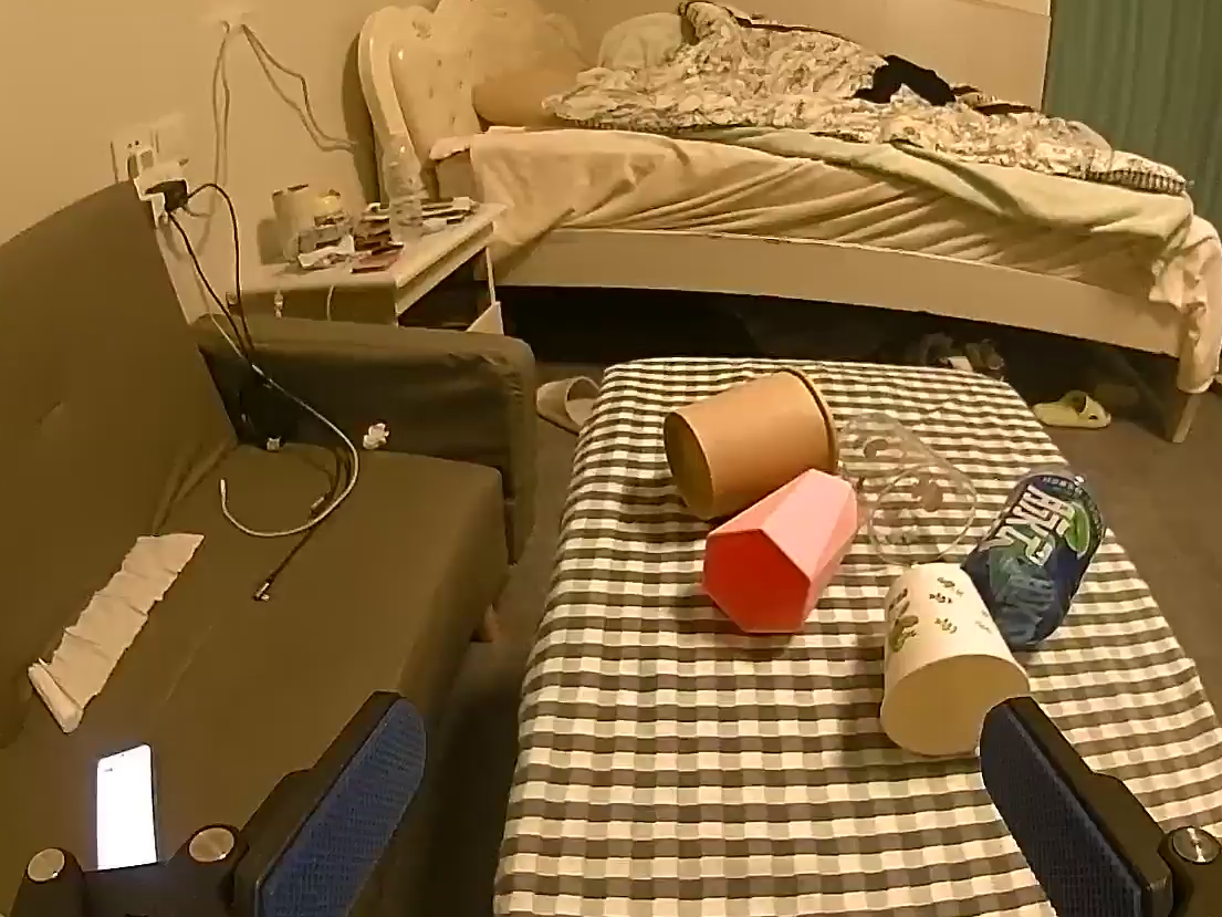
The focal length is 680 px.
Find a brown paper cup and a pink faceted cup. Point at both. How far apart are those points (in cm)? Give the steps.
Brown paper cup: pixel (745, 443), depth ≈ 41.0 cm
Pink faceted cup: pixel (781, 554), depth ≈ 33.8 cm
Difference across the image ≈ 6.4 cm
Depth difference = 41.0 − 33.8 = 7.2 cm
Distance = √(difference across the image² + depth difference²) = √(6.4² + 7.2²) = 9.6 cm
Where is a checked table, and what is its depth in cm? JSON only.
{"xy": [726, 857], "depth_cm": 26.8}
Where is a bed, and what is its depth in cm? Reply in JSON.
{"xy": [836, 194], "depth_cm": 133.3}
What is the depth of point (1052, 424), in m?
1.56
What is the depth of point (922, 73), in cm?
175.5
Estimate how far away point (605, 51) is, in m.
1.68
